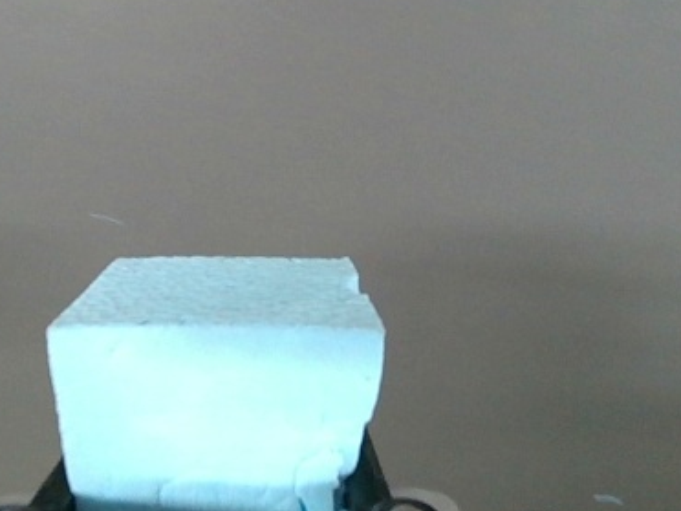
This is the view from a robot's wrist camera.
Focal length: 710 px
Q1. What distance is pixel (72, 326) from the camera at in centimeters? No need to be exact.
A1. 12 cm

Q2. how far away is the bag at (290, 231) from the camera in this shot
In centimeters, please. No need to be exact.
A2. I can't spot any bag.

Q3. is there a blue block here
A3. Yes

